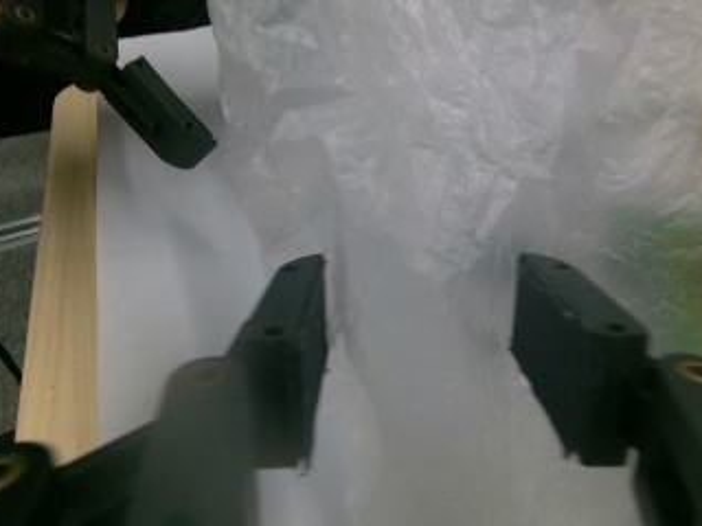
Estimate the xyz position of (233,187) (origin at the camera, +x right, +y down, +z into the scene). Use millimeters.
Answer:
(-56, -37, 234)

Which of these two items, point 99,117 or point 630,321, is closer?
point 630,321

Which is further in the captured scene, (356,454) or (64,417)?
(64,417)

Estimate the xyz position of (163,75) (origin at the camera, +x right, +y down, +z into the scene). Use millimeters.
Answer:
(-115, -116, 299)

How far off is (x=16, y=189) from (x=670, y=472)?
1.47 metres

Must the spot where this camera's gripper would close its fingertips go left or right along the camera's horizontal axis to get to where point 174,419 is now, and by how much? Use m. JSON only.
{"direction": "left", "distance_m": 0.038}

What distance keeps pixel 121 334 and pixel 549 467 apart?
159 millimetres

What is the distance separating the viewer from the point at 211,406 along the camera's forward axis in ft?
0.21

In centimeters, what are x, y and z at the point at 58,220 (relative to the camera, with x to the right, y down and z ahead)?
(-15.0, -2.2, 25.3)

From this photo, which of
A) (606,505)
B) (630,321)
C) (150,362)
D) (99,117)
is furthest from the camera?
(99,117)

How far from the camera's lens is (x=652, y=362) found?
0.07m

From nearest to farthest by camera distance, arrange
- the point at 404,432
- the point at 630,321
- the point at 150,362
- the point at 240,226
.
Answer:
the point at 630,321 → the point at 404,432 → the point at 150,362 → the point at 240,226

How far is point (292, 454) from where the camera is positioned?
0.254ft

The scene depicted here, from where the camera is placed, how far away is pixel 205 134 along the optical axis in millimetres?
188

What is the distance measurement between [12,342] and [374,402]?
1047mm

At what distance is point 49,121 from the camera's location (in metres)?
1.18

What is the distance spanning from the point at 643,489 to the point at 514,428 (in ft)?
0.29

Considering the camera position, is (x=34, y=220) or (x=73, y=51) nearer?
(x=73, y=51)

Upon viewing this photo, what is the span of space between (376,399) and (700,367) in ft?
0.37

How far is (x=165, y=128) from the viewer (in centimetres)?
18.3

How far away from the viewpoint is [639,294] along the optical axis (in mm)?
178

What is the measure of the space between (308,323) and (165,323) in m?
0.13

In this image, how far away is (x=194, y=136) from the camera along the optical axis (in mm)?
184

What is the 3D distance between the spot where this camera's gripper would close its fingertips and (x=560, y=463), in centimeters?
8.3

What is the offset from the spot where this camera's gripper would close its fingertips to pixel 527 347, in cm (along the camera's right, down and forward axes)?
(2.0, 1.1, -1.8)

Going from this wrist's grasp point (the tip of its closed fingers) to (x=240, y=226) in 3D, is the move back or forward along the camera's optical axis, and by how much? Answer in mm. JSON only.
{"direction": "forward", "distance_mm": 106}

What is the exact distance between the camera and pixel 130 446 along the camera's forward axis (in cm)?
6.4
